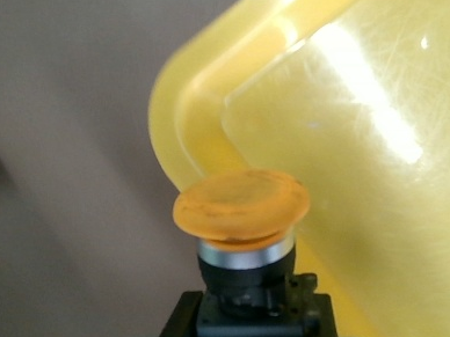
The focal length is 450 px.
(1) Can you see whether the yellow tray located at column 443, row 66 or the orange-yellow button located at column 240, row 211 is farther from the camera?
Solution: the yellow tray
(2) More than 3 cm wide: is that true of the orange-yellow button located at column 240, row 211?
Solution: yes
